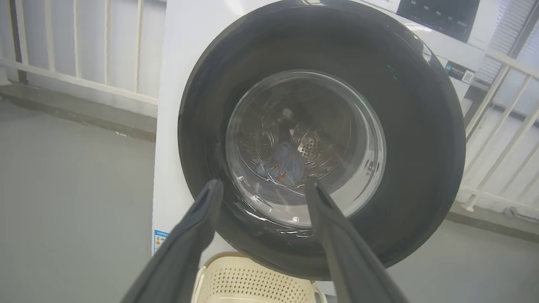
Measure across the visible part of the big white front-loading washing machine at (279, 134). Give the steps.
Physical size ≈ 50.4 cm
Edges: (157, 129), (464, 142)
Apparent size = √((464 - 157)² + (142 - 129)²) = 307 px
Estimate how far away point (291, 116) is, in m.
0.425
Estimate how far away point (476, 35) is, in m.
0.344
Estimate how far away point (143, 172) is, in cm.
83.1
